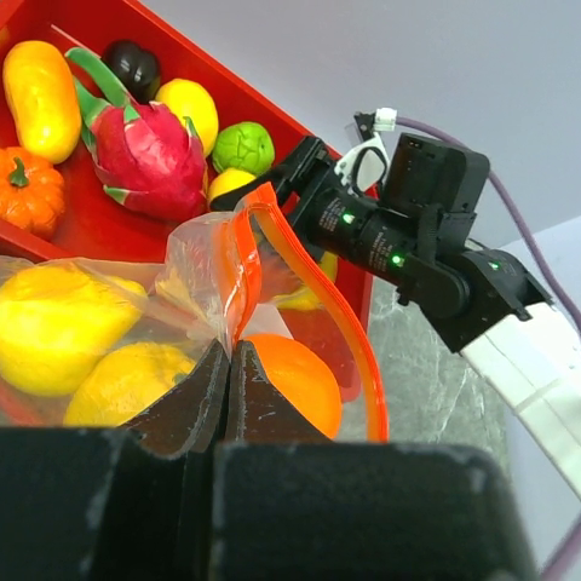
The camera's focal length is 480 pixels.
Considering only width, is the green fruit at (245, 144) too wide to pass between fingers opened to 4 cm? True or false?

true

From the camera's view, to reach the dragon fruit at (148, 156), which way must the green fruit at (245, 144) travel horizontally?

left

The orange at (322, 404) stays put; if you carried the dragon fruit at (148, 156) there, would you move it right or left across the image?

right

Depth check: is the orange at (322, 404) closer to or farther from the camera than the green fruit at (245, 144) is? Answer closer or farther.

closer

